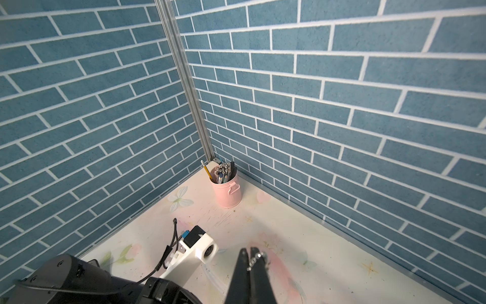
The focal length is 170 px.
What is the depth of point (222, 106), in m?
0.60
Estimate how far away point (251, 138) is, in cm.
57.5
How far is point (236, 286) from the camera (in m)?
0.07
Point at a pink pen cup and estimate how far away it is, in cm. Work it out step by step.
Pixel: (226, 191)
Edges: (215, 195), (240, 187)
Span in pixels = sqrt((240 - 215)^2 + (195 - 187)^2) = 26 px
Actual span ≈ 8.3 cm
Distance from the camera = focal length * actual span / span in pixels = 170 * 8.3 / 26 = 54.3 cm
